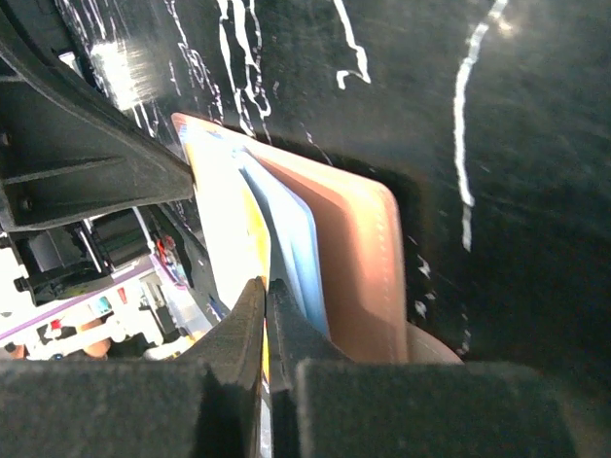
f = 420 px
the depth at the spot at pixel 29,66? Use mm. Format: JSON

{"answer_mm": 145}

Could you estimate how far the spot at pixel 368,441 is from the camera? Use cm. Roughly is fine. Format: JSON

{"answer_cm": 3}

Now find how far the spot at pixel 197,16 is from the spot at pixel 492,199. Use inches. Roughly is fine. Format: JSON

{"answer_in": 5}

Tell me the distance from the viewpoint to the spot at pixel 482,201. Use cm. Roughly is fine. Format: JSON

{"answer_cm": 8}

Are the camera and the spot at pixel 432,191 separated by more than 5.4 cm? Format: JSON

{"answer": true}

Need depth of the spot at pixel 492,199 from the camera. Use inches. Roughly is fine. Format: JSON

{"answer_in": 3}

